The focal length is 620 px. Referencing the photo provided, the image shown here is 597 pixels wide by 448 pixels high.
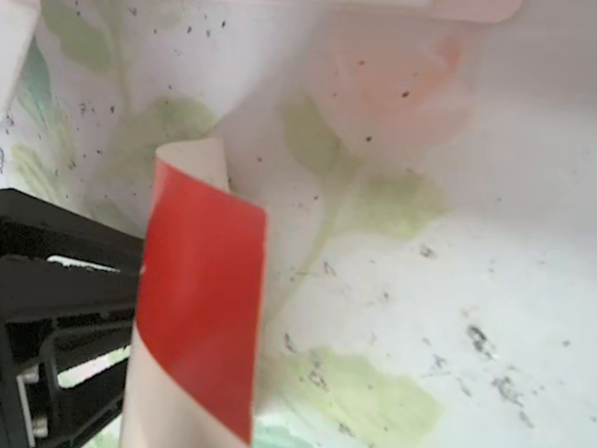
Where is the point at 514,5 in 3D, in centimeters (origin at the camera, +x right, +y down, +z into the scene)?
(4.6, -4.6, 15.3)

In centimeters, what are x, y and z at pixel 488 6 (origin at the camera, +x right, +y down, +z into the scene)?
(4.1, -4.7, 15.5)

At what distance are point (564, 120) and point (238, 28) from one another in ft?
0.297

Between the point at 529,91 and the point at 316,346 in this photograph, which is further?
the point at 316,346

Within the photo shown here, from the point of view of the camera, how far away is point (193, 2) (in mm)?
195

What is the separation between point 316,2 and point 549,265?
8.5cm

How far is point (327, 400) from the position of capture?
0.212m

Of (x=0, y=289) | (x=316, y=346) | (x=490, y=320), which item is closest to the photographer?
(x=0, y=289)

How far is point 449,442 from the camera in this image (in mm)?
192

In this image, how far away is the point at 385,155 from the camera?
17.8cm

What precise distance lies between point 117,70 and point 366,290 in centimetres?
11.6

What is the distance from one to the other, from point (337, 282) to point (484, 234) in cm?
4.6

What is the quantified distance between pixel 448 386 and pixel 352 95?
0.079 m

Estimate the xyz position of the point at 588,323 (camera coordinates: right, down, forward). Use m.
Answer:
(0.064, 0.021, 0.165)

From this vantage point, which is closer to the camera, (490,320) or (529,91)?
(529,91)

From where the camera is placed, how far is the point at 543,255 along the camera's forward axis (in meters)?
0.165

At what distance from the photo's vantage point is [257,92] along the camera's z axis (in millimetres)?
193

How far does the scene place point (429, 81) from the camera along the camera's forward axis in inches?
6.57

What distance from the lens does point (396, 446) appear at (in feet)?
0.663

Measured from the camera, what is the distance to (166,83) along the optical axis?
211 mm

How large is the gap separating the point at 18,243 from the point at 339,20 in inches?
4.46

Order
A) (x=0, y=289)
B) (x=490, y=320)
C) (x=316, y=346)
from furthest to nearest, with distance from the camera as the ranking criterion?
(x=316, y=346) > (x=490, y=320) > (x=0, y=289)

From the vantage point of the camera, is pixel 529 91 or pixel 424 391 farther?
pixel 424 391
